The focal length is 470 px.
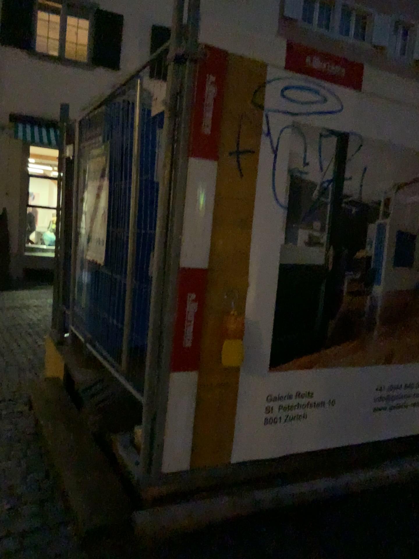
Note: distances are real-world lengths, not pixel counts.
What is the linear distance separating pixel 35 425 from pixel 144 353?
1472mm

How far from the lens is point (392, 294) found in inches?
109

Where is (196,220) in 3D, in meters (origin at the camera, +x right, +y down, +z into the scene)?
(-0.06, -0.24, 2.15)

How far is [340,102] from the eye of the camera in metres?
2.46

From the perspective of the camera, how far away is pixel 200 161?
2.12 meters

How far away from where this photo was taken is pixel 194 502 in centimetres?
239

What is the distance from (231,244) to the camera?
2.27m

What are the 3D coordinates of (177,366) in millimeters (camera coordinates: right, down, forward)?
(-151, 442, 2205)

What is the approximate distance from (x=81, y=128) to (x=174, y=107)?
2352 millimetres

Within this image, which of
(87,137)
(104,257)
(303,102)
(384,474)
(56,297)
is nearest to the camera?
(303,102)

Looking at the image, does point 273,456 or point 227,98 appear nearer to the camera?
point 227,98

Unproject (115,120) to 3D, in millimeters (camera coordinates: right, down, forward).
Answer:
(-618, -1017, 3094)

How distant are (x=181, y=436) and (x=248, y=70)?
1.78 meters

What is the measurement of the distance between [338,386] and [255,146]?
4.72ft

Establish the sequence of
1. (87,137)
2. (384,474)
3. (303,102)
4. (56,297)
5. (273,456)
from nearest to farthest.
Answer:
(303,102) → (273,456) → (384,474) → (87,137) → (56,297)

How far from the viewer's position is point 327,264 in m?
2.54

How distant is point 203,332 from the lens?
7.36ft

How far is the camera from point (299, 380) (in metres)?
2.54

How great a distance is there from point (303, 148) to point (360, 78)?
0.54 metres

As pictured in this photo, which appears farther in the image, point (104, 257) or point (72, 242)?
point (72, 242)

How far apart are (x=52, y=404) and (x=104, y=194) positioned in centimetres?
160

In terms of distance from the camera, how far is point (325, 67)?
7.94 feet

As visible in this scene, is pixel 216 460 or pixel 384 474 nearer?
pixel 216 460
